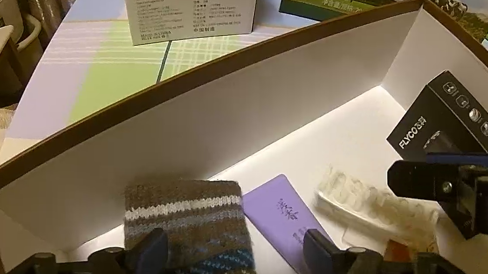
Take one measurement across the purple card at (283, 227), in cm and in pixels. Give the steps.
Real size: about 3.8 cm
Endpoints: (267, 240), (309, 209)
Size in pixels = sqrt((309 - 267)^2 + (240 - 209)^2) = 52 px
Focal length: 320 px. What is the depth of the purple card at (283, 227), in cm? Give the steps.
Depth = focal length * real size / size in pixels = 320 * 3.8 / 52 = 23.4 cm
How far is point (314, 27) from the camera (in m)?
0.173
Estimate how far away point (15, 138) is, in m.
0.251
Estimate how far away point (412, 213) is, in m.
0.194
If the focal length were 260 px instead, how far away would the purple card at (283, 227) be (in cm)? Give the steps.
Depth = focal length * real size / size in pixels = 260 * 3.8 / 52 = 19.0 cm
